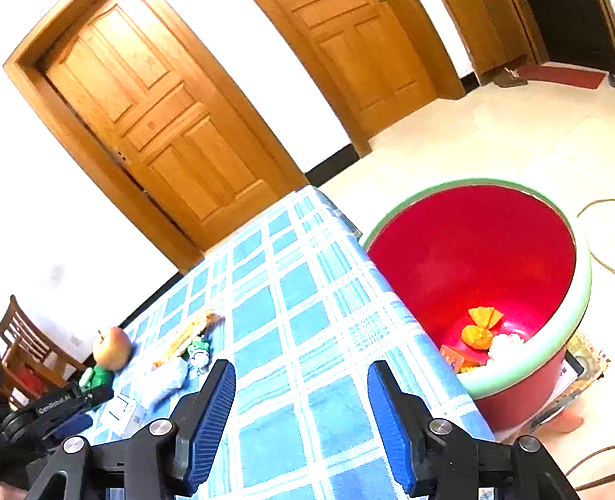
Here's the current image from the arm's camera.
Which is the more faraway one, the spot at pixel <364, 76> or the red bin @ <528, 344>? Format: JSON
{"estimate": "spot at pixel <364, 76>"}

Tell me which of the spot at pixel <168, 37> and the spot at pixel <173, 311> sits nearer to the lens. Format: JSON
{"estimate": "spot at pixel <173, 311>"}

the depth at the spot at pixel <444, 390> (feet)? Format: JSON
{"estimate_ft": 0.5}

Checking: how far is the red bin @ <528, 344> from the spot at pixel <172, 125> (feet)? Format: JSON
{"estimate_ft": 6.6}

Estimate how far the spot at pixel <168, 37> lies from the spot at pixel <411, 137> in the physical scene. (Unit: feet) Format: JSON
{"estimate_ft": 5.2}

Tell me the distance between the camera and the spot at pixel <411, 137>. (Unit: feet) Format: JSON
{"estimate_ft": 5.7}

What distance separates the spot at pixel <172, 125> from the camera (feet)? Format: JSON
{"estimate_ft": 5.6}

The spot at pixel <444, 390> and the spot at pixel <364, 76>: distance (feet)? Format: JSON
{"estimate_ft": 7.0}

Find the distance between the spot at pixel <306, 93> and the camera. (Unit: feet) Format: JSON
{"estimate_ft": 5.3}

